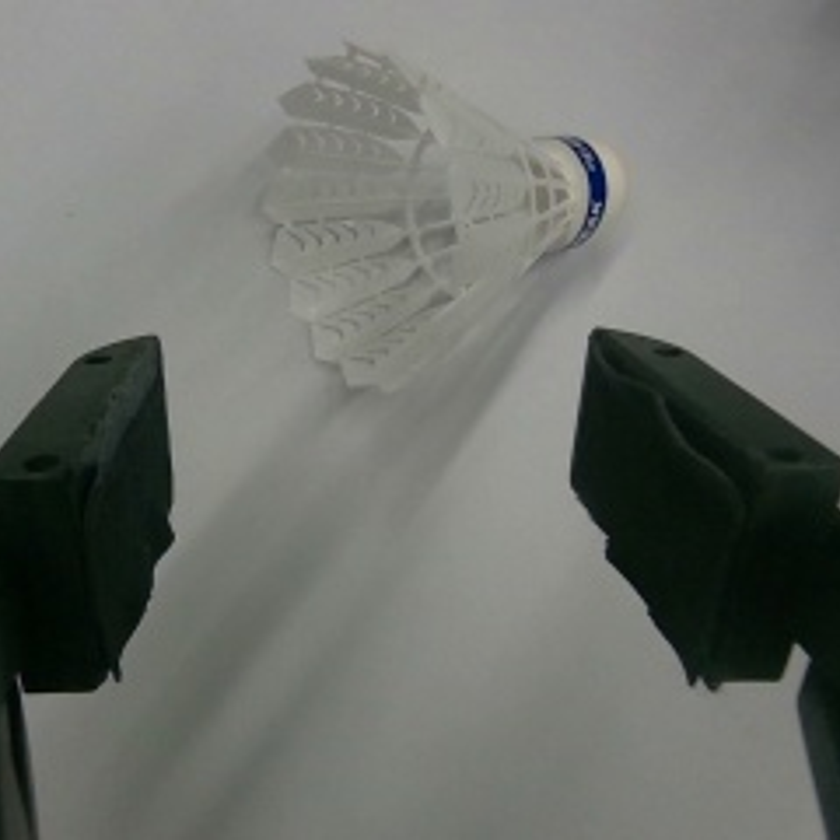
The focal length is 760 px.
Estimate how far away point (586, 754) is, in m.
0.159
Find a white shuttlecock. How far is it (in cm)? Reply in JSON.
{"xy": [421, 201], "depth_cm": 18.1}
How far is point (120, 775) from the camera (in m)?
0.144
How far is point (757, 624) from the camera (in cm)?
7.8
